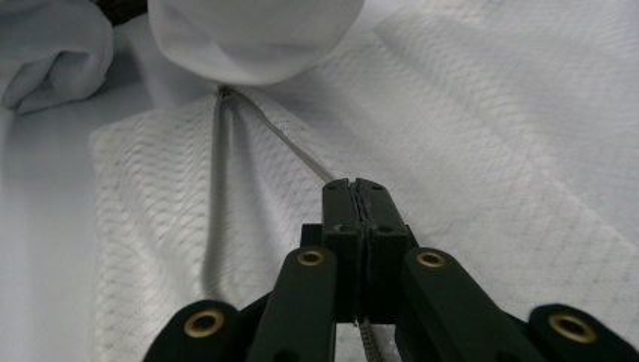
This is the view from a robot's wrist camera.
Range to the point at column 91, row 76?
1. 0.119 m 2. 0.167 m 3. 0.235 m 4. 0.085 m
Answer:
3
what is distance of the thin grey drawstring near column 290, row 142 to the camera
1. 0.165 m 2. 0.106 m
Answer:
1
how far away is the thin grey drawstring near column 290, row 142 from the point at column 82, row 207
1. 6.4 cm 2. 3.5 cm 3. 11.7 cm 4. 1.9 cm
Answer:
3
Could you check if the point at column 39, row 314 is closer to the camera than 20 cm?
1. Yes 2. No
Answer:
1
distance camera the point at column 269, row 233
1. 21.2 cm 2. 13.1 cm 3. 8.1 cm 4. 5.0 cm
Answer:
2
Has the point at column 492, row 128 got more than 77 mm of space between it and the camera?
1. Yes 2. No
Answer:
1
